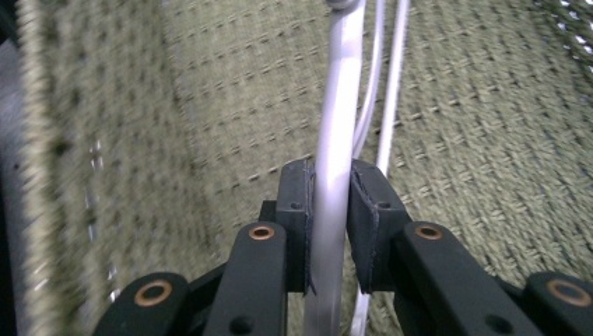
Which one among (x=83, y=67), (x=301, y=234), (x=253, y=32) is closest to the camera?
(x=301, y=234)

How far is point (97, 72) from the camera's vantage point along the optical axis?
137mm

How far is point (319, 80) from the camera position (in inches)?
8.33

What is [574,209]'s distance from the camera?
168 millimetres

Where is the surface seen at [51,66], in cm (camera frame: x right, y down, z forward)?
(-9.0, -3.7, 11.0)

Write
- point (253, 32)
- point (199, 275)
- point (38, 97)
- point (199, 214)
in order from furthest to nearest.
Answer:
1. point (253, 32)
2. point (199, 214)
3. point (199, 275)
4. point (38, 97)

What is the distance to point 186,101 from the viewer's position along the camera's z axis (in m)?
0.22

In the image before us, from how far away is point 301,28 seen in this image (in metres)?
0.23

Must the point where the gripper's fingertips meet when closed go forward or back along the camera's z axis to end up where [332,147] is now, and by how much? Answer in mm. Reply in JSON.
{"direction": "back", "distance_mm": 19}

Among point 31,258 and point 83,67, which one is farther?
point 83,67

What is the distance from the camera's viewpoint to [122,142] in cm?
13.7

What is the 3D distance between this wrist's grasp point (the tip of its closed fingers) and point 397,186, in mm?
89

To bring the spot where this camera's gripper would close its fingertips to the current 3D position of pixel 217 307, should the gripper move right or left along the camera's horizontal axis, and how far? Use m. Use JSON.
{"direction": "left", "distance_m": 0.023}

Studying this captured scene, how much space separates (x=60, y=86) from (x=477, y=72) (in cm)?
22.5

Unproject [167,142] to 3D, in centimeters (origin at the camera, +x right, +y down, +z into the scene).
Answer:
(-7.8, -1.6, 18.2)

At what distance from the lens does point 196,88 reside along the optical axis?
8.86 inches

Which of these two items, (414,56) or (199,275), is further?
(414,56)

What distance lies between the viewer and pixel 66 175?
10.0cm

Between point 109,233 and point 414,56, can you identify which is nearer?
point 109,233

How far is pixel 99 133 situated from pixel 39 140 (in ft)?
0.10

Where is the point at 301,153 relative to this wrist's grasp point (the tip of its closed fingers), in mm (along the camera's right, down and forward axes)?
(-7, -17, 87)

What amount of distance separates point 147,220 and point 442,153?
0.553 ft

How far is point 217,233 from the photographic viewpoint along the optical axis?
7.65 inches

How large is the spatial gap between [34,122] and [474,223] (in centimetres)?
20.8

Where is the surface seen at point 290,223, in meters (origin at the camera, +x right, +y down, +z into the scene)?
(-0.002, 0.014, 0.079)

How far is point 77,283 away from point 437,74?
0.22 metres

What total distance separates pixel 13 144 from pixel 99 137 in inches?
7.42
